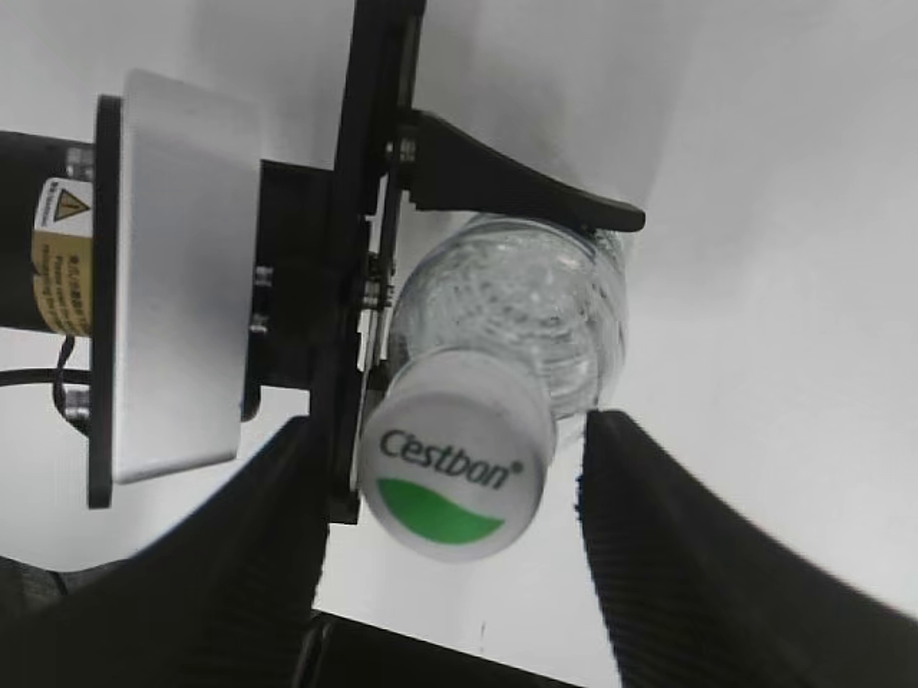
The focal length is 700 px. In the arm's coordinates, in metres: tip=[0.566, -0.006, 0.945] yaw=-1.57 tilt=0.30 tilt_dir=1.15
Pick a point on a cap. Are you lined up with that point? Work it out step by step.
Cap: at (455, 469)
Spot straight below the gripper: (456, 465)
Gap right in the image ≈ 0.002 m
Gap up in the image ≈ 0.005 m
Image right, in the arm's axes = (cos(yaw), sin(yaw)) = (cos(-1.57), sin(-1.57)) = (0.001, -1.000)
Image up, in the arm's axes = (-sin(yaw), cos(yaw)) = (1.000, 0.001)
Move = gap right · image right + gap up · image up = 0.002 · (0.001, -1.000) + 0.005 · (1.000, 0.001) = (0.005, -0.002) m
Goal = tip + move = (0.566, -0.006) + (0.005, -0.002) = (0.571, -0.008) m
Distance to move = √(0.005² + (-0.002)²) = 0.005 m
Lined up (within 0.02 m)? 0.005 < 0.02, so yes
